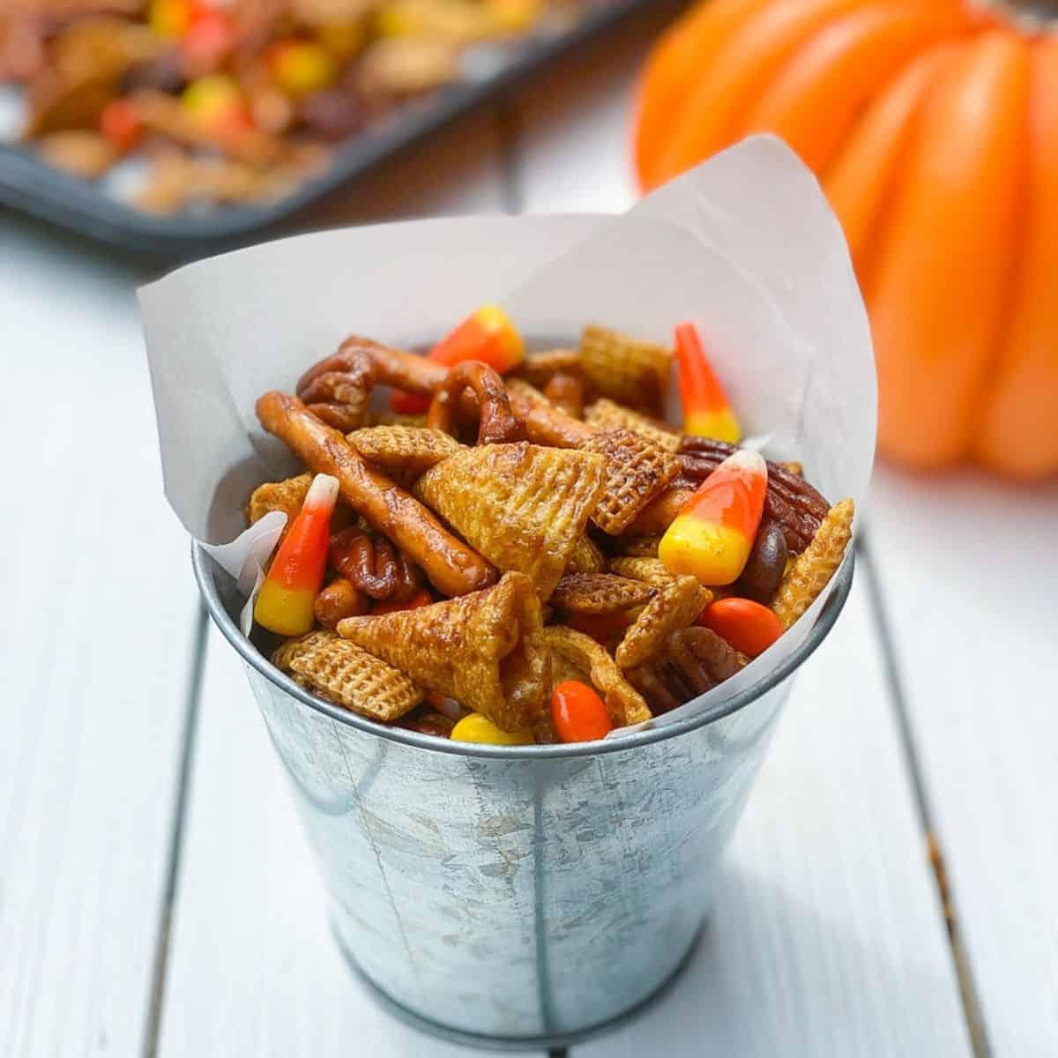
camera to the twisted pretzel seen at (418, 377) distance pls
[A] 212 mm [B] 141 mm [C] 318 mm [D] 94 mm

[C]

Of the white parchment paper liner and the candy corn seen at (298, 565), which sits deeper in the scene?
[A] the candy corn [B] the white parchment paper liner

[B]

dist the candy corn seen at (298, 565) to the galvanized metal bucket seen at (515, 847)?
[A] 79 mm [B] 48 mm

[B]

